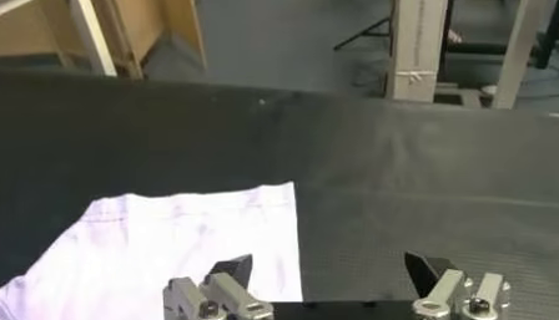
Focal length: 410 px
Prompt: Of the two, the point at [438, 52] and the point at [180, 146], which one is farther back?
[1] the point at [180, 146]
[2] the point at [438, 52]
Response: [2] the point at [438, 52]

Prompt: What's the depth of the T-shirt at [159, 267] in this frame?
[1] 0.75 m
[2] 0.45 m
[3] 0.26 m
[4] 1.27 m
Response: [3] 0.26 m

Prompt: In this image, which is closer: the point at [21, 219] or the point at [313, 113]?
[1] the point at [21, 219]
[2] the point at [313, 113]
Response: [1] the point at [21, 219]

Prompt: am i right that the point at [106, 26] is further from camera than the point at [159, 107]
[1] No
[2] Yes
Response: [2] Yes

Prompt: How far from the camera would you say the point at [28, 24] is?
[1] 3.67 m
[2] 2.06 m
Response: [2] 2.06 m

